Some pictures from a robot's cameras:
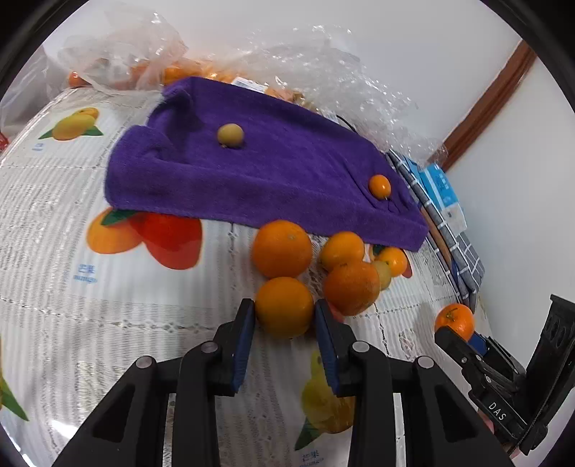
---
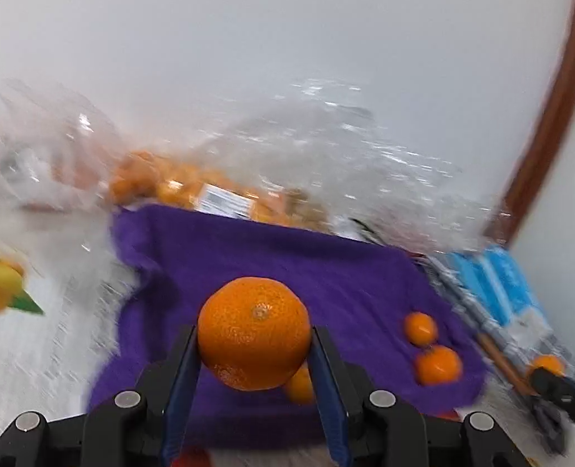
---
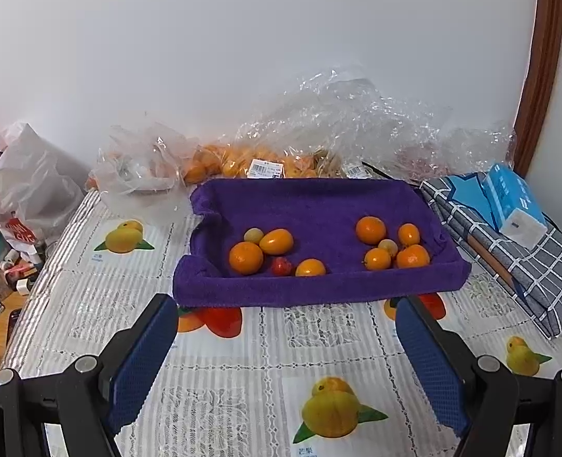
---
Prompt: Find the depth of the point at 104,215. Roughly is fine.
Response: Its depth is about 18 in.

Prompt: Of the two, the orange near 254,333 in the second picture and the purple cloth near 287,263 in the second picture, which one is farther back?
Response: It would be the purple cloth.

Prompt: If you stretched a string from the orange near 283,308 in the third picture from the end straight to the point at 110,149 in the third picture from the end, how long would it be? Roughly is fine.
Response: Just about 8 in.

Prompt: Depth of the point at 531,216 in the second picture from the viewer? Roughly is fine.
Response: I'd estimate 25 in.

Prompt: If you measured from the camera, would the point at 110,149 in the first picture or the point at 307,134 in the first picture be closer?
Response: It looks like the point at 110,149 in the first picture is nearer.

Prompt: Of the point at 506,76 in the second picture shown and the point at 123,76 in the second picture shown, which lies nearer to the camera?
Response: The closer one is the point at 123,76 in the second picture shown.

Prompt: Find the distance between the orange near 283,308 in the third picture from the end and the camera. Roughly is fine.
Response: Depth: 4 in.

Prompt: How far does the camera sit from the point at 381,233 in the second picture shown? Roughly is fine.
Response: Its depth is about 18 in.

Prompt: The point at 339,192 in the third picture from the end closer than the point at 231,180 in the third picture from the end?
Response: No.

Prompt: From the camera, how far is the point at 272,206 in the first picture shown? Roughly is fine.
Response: It's roughly 6 in from the lens.

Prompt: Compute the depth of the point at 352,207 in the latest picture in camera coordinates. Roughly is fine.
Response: About 20 in from the camera.

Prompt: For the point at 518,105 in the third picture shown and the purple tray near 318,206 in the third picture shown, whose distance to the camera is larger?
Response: the point at 518,105 in the third picture shown

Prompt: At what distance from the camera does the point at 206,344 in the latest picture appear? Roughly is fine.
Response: About 12 in.

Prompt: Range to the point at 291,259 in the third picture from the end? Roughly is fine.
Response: 5 in or so.

